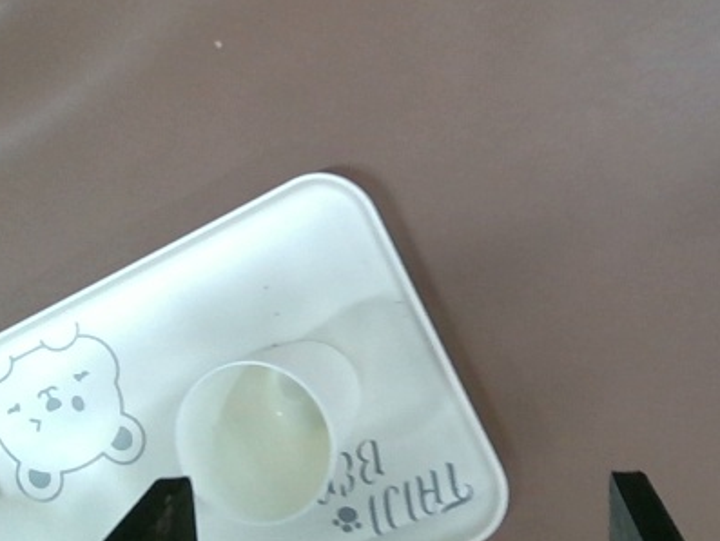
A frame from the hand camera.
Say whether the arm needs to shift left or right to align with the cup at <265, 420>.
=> Left, I think.
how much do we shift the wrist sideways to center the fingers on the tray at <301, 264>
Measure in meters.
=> Close to 0.068 meters left.
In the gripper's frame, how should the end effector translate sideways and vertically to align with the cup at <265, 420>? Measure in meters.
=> Go 0.087 meters left and 0.068 meters down.
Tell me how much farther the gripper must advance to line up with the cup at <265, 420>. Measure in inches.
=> It's 8.4 inches.
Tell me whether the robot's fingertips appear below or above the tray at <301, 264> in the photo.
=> In the photo, the robot's fingertips are below the tray at <301, 264>.
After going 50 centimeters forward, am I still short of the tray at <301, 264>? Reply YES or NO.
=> NO
